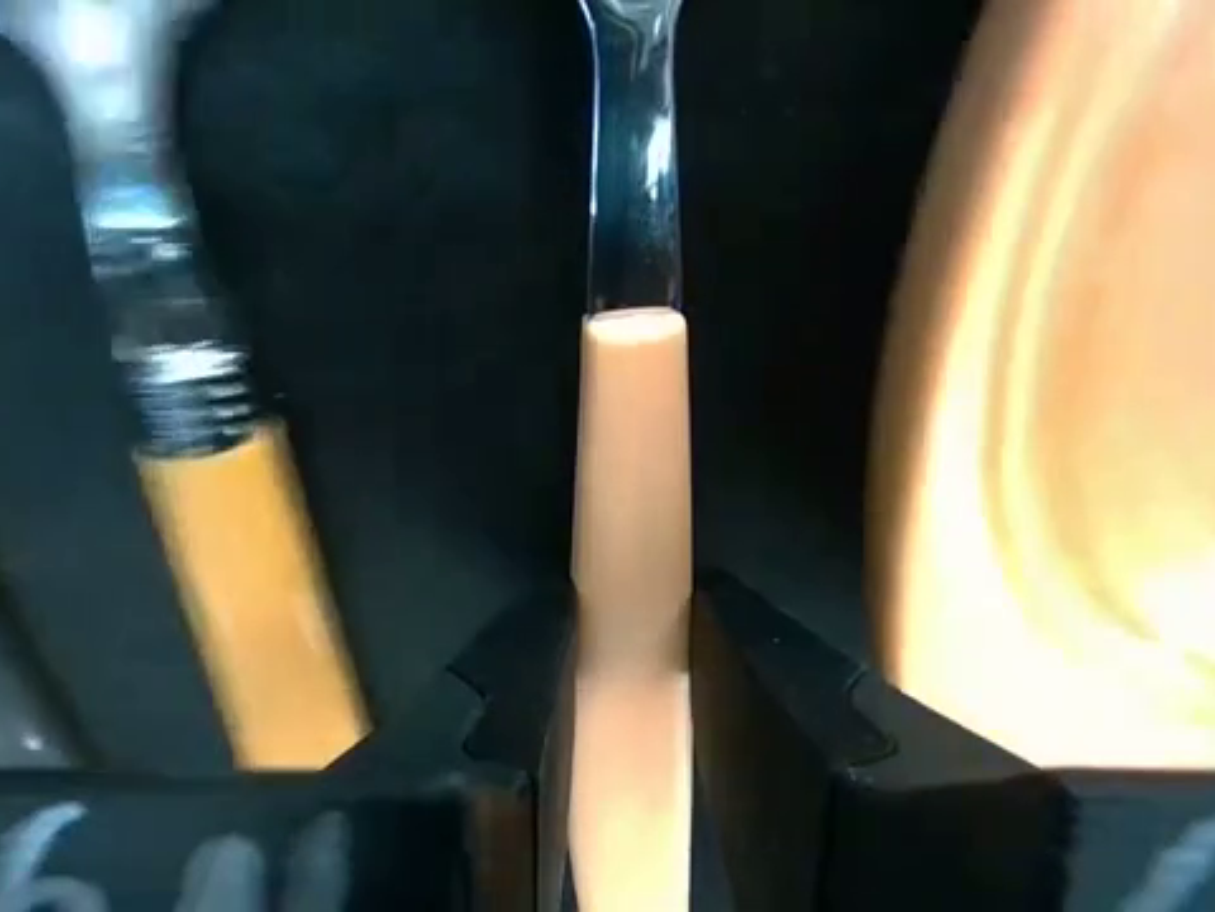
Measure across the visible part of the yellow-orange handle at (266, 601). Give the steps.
True size: about 1.7 cm
Edges: (189, 624), (326, 585)
Apparent size = sqrt((326 - 189)^2 + (624 - 585)^2) = 142 px
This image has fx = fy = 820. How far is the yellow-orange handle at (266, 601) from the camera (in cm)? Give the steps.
Distance = focal length * true size / apparent size = 820 * 1.7 / 142 = 9.8 cm
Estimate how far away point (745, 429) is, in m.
0.105
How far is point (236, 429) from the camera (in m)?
0.087
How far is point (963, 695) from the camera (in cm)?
12.3
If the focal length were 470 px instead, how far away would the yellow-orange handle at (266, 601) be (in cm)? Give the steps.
Distance = focal length * true size / apparent size = 470 * 1.7 / 142 = 5.6 cm
